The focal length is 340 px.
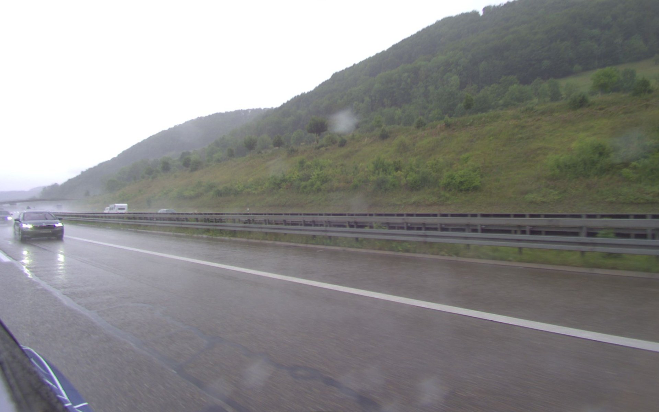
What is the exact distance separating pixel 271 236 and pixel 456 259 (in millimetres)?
8576

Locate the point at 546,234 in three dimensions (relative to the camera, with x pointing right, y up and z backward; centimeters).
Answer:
(641, -83, -987)

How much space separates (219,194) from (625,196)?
202ft

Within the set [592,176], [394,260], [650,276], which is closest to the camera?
[650,276]

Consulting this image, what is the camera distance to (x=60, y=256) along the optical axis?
11396mm

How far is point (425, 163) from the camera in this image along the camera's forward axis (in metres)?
43.0

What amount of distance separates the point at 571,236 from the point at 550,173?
26392mm

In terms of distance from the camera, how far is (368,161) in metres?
55.3

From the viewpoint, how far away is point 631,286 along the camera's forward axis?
24.1 feet

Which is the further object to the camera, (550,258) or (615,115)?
(615,115)

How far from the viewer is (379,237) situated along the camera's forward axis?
11395mm

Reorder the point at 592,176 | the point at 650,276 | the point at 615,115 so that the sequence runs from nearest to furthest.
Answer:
the point at 650,276 → the point at 592,176 → the point at 615,115

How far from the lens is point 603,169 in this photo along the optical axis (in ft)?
92.2

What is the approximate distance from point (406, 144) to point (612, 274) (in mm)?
46396

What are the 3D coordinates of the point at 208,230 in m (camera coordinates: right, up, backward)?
(-6.53, -1.39, -19.36)

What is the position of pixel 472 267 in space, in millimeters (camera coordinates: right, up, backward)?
(4093, -1697, -9467)

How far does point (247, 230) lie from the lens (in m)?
16.4

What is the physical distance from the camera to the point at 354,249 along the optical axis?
12.1m

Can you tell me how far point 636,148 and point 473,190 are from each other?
1286 centimetres

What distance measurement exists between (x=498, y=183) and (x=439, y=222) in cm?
2634

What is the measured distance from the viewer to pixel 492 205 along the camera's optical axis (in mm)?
30212

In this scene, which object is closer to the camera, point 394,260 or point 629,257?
point 629,257

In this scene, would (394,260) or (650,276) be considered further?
(394,260)
